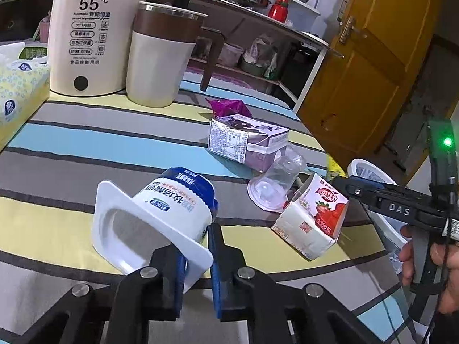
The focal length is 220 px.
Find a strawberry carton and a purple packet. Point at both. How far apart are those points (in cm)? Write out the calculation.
Strawberry carton: pixel (311, 222), depth: about 15.4 cm
Purple packet: pixel (222, 108), depth: about 27.7 cm
Offset across the image: about 13.3 cm
Depth offset = 27.7 - 15.4 = 12.3 cm
Distance = sqrt(offset across the image^2 + depth offset^2) = sqrt(13.3^2 + 12.3^2) = 18.1 cm
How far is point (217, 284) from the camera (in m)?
0.076
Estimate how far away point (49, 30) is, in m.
0.208
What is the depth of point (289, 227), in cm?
16.8
